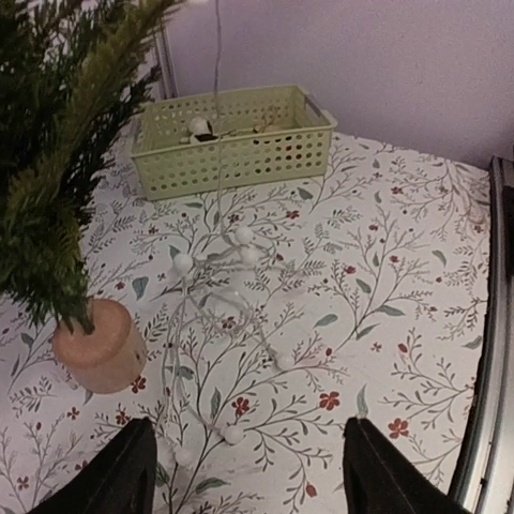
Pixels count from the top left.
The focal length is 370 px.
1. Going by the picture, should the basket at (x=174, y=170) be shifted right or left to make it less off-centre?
right
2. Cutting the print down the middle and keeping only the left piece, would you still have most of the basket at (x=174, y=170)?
yes
